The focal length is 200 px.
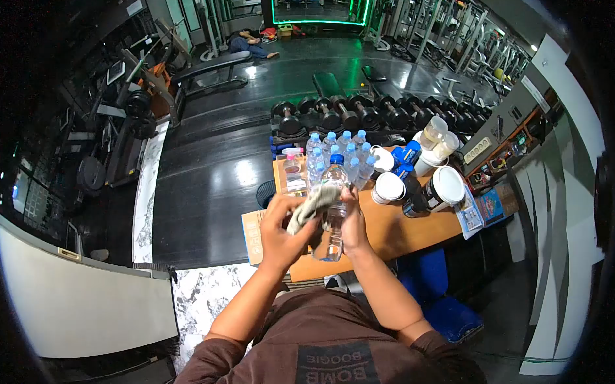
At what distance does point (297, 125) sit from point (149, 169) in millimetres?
2041

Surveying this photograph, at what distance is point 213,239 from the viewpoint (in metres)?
1.59

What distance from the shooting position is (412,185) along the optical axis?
108.6cm

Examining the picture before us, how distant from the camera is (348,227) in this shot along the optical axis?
36.5cm

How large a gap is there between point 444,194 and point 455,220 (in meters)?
0.30

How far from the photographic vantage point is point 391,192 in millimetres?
829

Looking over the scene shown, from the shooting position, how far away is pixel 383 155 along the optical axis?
35.15 inches

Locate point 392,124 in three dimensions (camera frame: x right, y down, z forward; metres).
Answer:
(0.504, -0.403, 1.066)

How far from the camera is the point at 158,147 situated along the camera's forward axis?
6.506 ft

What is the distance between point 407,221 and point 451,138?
45.8cm

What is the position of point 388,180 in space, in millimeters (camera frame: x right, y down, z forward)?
(358, -54, 837)

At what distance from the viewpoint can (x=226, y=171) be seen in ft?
6.02

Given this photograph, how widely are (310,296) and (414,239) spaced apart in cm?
62.5

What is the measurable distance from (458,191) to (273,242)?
90.2cm

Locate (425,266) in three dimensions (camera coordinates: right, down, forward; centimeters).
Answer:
(74.8, 45.8, 103.9)

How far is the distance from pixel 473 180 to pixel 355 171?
0.91 m

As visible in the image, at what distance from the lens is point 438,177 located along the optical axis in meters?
0.79

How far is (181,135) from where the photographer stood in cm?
202.5
